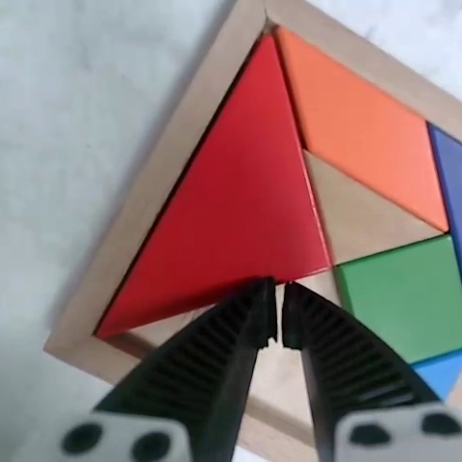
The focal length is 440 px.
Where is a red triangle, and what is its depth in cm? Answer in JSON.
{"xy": [239, 221], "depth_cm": 12.3}
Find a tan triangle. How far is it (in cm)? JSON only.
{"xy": [367, 225], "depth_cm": 12.6}
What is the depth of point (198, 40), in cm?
12.5
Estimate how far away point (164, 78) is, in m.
0.125
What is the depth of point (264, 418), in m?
0.132
